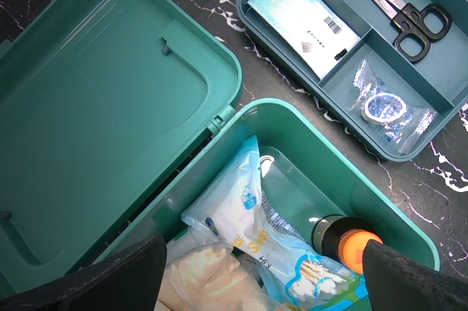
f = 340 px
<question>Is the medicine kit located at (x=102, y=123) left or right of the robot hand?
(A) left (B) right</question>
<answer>A</answer>
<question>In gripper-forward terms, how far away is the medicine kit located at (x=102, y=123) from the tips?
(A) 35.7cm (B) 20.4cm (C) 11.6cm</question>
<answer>C</answer>
